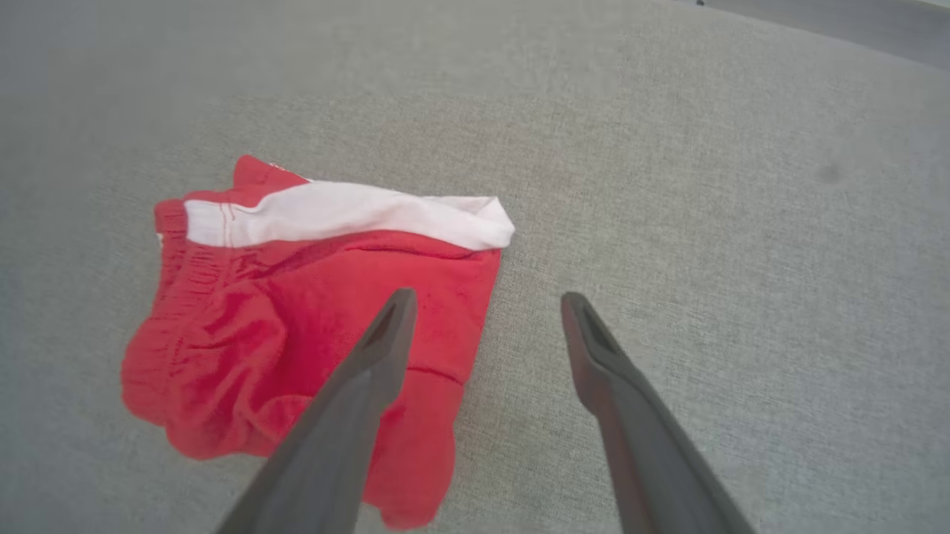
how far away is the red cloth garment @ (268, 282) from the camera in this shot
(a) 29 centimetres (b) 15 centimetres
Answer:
b
